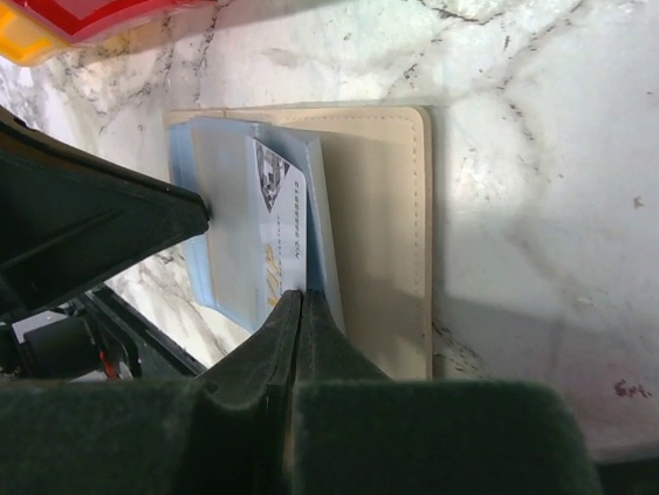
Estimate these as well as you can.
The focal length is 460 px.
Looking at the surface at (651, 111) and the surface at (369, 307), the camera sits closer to the surface at (651, 111).
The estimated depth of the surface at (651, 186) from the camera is 9.1 cm.
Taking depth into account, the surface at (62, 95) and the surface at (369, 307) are 32.2 cm apart.
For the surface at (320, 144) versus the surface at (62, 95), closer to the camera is the surface at (320, 144).
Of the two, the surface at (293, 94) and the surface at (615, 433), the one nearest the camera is the surface at (615, 433).
